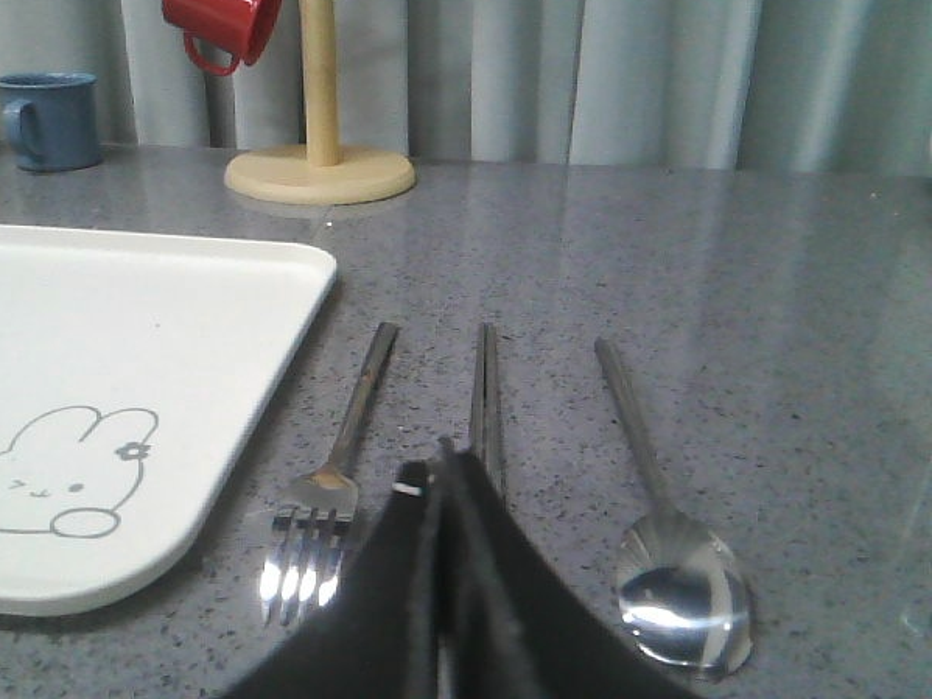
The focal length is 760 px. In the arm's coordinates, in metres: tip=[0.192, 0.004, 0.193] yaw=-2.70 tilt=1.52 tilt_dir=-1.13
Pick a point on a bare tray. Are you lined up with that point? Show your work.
Bare tray: pixel (108, 372)
Where the gripper would land if it went straight down: below the picture
Offset right in the picture ~ -0.143 m
Offset up in the picture ~ 0.194 m
Picture right, in the arm's axes = (cos(yaw), sin(yaw)) = (cos(-2.70), sin(-2.70)) = (-0.904, -0.427)
Picture up, in the arm's axes = (-sin(yaw), cos(yaw)) = (0.427, -0.904)
Move = offset right * picture right + offset up * picture up = -0.143 * (-0.904, -0.427) + 0.194 * (0.427, -0.904) = (0.212, -0.114) m
Goal = tip + move = (0.192, 0.004) + (0.212, -0.114) = (0.404, -0.110) m
Length of the move = sqrt(0.212**2 + (-0.114)**2) = 0.241 m
Lined up (within 0.02 m)? 0.241 >= 0.02, so no
